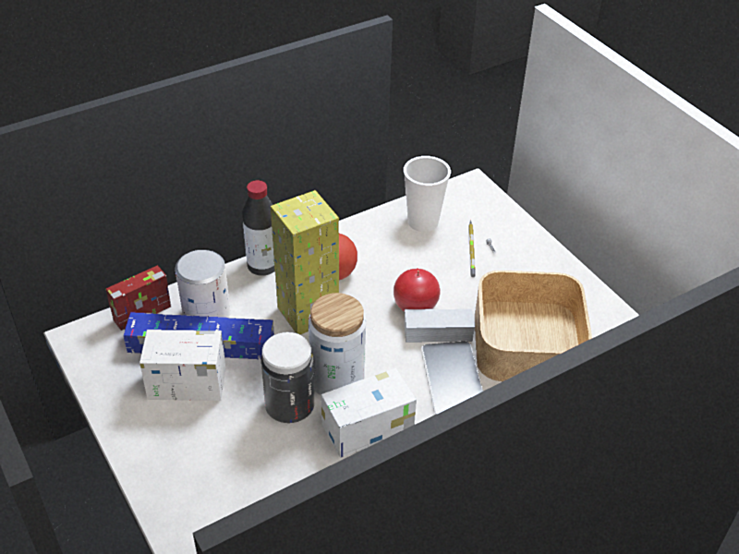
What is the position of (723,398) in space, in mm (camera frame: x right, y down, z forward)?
(430, 148, 1185)

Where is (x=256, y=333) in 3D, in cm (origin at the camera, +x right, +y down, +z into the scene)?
(-16.9, 8.5, 145.5)

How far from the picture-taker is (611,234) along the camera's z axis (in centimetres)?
169.0

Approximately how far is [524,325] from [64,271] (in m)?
0.902

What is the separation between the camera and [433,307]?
152.1cm

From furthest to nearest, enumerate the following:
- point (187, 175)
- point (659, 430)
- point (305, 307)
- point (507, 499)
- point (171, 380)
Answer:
point (187, 175), point (305, 307), point (171, 380), point (659, 430), point (507, 499)

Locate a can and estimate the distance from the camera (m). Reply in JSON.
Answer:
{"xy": [202, 284], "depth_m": 1.436}

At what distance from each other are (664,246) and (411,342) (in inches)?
17.63

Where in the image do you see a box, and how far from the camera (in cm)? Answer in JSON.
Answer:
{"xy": [304, 256], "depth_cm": 140.0}

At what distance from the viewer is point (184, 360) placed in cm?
135.9

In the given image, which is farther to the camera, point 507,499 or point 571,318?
point 571,318

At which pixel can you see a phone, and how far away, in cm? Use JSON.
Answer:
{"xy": [451, 373], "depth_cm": 144.8}

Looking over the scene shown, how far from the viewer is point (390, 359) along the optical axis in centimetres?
147.6

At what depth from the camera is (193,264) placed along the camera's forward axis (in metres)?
1.458

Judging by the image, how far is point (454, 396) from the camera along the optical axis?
55.77 inches

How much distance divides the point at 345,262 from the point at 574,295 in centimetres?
36.3

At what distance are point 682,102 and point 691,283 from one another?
29.3 cm

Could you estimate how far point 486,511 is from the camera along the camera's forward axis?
1017 millimetres

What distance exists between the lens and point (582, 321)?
147.7 centimetres

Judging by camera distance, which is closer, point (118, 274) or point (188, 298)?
point (188, 298)
